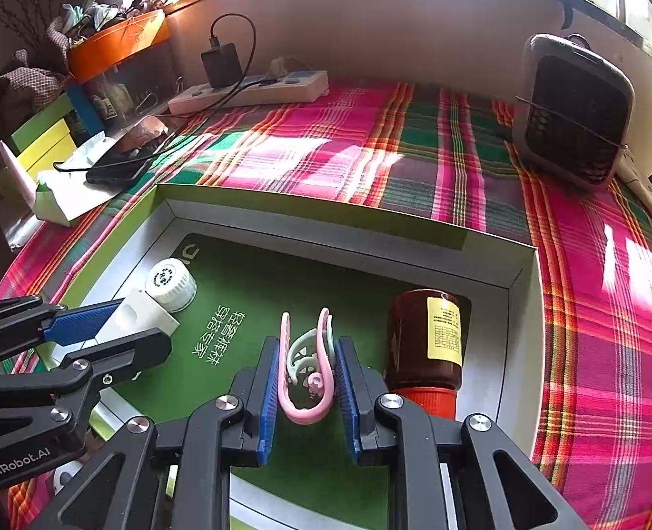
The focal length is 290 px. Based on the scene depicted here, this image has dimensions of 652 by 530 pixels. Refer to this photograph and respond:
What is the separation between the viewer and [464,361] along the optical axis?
122mm

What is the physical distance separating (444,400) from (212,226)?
0.177 m

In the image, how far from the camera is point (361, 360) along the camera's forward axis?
12.9 centimetres

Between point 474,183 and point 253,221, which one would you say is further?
point 474,183

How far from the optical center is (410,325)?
0.107 m

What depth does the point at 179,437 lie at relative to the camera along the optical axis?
6.3 centimetres

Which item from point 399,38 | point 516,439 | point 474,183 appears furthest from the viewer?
point 399,38

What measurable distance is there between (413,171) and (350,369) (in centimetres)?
17.6

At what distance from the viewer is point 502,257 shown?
125mm

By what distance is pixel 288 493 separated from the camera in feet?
0.307

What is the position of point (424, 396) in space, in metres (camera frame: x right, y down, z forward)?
(0.035, 0.045, 0.089)

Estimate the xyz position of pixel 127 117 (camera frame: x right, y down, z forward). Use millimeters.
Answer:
(-388, -301, 429)

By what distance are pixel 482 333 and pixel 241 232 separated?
155 millimetres

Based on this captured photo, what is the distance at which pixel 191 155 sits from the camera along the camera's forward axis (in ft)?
0.911

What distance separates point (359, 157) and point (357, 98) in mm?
157

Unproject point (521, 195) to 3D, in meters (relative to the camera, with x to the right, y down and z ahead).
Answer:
(0.160, -0.057, 0.195)

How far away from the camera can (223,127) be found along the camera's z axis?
315mm

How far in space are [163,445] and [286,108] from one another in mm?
363

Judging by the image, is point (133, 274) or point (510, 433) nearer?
point (510, 433)

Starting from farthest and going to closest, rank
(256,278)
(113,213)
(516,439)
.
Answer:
1. (113,213)
2. (256,278)
3. (516,439)

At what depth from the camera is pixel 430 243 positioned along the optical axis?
0.457 ft

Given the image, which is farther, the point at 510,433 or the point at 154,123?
the point at 154,123

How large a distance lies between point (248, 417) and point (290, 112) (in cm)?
33.3
